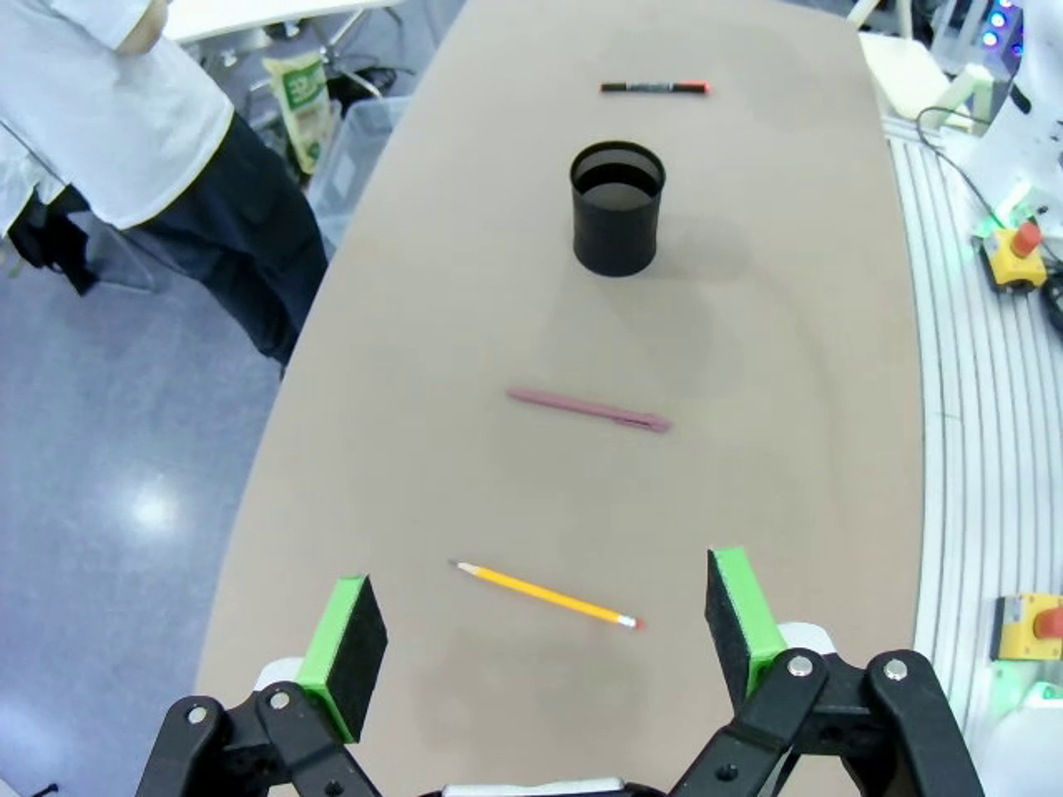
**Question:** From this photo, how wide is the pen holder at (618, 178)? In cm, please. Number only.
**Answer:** 7.2

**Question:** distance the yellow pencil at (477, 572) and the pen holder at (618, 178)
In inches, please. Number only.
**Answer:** 14.5

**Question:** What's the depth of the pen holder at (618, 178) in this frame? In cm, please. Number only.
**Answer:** 52.3

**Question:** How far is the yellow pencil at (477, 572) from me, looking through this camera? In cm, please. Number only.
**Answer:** 46.7

